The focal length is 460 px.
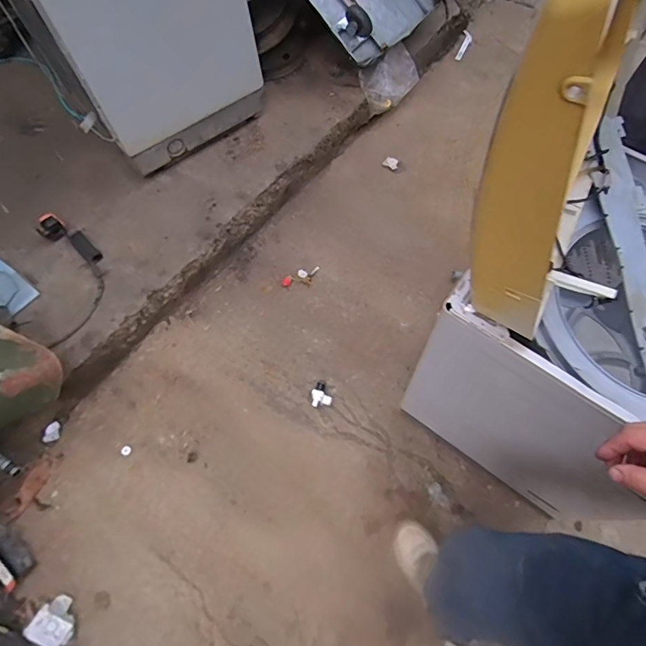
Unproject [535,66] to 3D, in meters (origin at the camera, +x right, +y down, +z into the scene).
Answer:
(0.171, -0.207, 0.331)

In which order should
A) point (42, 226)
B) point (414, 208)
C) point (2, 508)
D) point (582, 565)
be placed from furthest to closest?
1. point (414, 208)
2. point (42, 226)
3. point (2, 508)
4. point (582, 565)

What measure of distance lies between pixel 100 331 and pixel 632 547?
1589 mm

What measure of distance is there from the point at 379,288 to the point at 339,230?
0.278 metres

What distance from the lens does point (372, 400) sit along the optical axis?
4.785 feet

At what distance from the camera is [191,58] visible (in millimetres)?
1436

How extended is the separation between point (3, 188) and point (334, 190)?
3.882 feet

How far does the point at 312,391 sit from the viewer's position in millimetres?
1442

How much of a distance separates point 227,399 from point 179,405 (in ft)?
0.457

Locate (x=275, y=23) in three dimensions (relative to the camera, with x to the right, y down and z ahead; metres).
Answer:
(-0.187, -1.174, 1.670)

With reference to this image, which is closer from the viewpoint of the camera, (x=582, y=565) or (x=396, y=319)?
(x=582, y=565)

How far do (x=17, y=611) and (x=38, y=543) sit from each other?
0.138 m

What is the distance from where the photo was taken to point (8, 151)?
5.877ft

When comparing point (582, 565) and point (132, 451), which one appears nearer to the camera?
point (582, 565)

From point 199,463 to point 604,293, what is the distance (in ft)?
3.781

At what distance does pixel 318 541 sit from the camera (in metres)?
1.343

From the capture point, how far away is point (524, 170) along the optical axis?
450mm

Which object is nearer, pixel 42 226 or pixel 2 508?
pixel 2 508

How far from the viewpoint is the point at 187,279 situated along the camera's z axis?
153.1cm

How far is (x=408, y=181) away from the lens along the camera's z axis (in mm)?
1812

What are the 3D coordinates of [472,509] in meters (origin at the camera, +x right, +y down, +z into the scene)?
(0.426, 0.509, 1.344)

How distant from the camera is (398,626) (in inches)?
50.11

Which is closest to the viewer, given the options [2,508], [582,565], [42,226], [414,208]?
[582,565]
